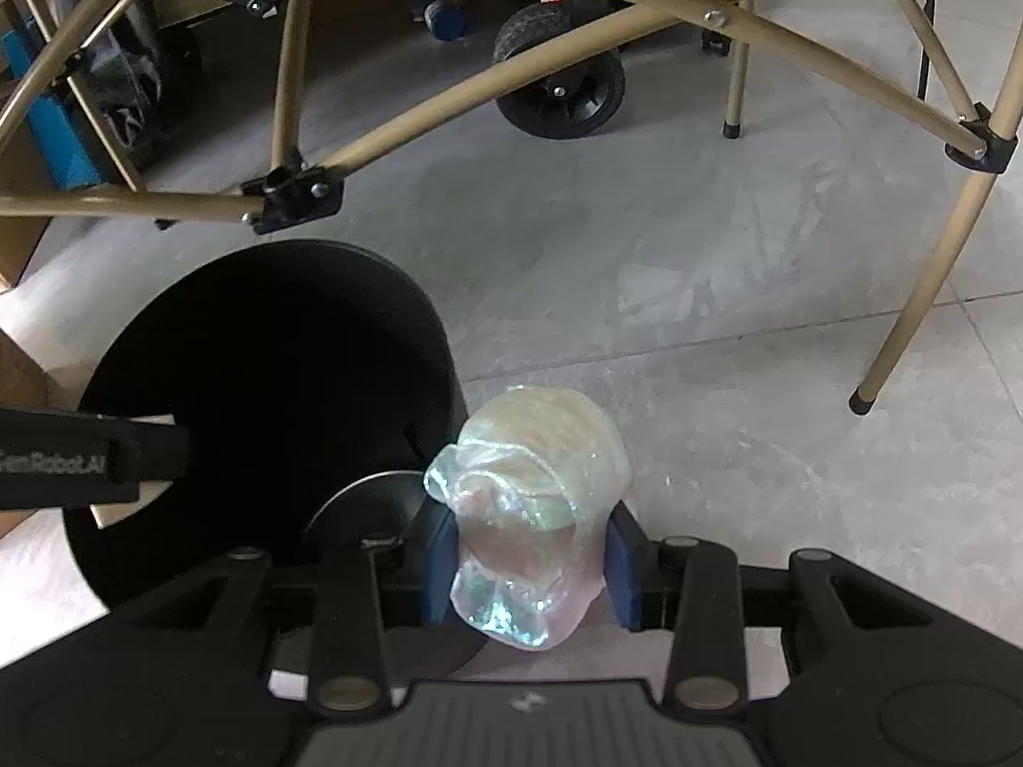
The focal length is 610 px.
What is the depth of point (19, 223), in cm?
75.8
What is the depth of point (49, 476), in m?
0.092
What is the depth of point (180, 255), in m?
0.734
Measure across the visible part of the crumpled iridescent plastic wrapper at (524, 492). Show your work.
True span ≈ 6.0 cm
Edges: (489, 637), (550, 387)
Span in pixels = √((550 − 489)² + (637 − 387)²) = 257 px
